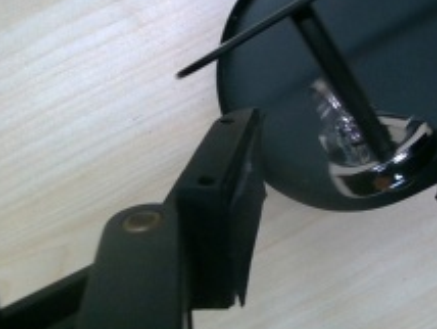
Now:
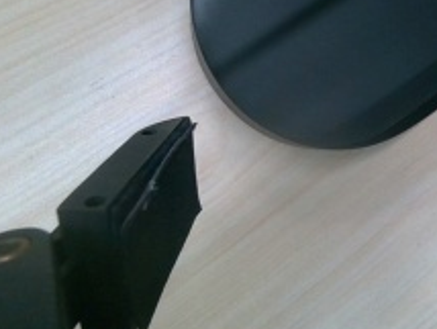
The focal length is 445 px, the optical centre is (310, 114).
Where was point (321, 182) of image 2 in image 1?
[326, 219]
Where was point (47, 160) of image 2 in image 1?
[97, 179]
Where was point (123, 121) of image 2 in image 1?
[158, 152]
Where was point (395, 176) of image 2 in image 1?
[395, 220]
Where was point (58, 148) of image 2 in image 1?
[105, 170]
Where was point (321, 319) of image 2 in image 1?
[310, 324]
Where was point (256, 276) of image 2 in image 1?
[260, 286]
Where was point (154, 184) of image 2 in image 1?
on the gripper
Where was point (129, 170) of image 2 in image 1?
on the gripper
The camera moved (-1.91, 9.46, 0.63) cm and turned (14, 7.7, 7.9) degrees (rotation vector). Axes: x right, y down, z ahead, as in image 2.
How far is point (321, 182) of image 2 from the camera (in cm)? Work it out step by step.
Same point in image 1: (326, 219)
Lens distortion: small
Corrected for the turn = (326, 219) rotated by (-14, -7.7, -7.9) degrees = (288, 344)
Shift in y = 344 - 182 = 162 px
Pixels from centre = 344 - 114 = 230 px
Depth = (focal length * move down - pixels from centre * move ahead) / shift = (445 * 9.46 - 230 * 0.63) / 162 = (4209.7 - 144.9) / 162 = 4064.8 / 162 = 25.1 cm
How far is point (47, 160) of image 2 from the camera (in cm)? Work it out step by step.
Same point in image 1: (97, 179)
Lens distortion: small
Corrected for the turn = (97, 179) rotated by (-14, -7.7, -7.9) degrees = (17, 346)
Shift in y = 346 - 160 = 186 px
Pixels from centre = 346 - 114 = 232 px
Depth = (focal length * move down - pixels from centre * move ahead) / shift = (445 * 9.46 - 232 * 0.63) / 186 = (4209.7 - 146.16) / 186 = 4063.54 / 186 = 21.8 cm
